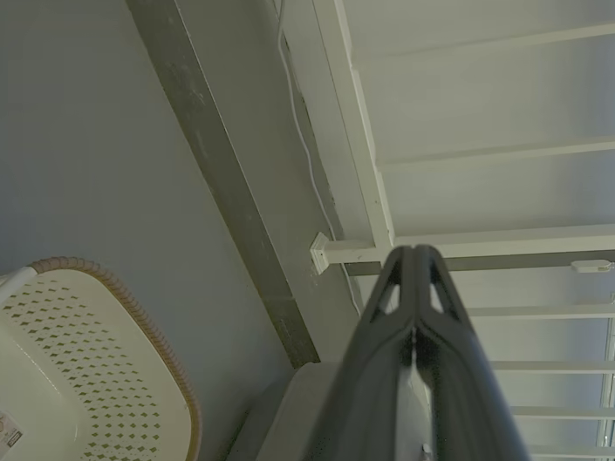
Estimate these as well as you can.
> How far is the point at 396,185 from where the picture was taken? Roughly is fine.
about 1102 millimeters
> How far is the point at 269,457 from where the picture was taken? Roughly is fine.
about 661 millimeters
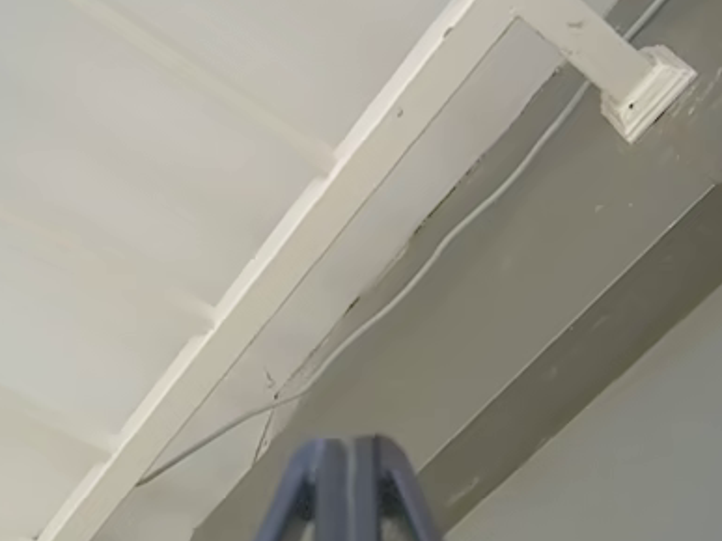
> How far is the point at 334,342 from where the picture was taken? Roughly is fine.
about 1099 millimeters
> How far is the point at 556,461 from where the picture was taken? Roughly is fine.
about 779 millimeters
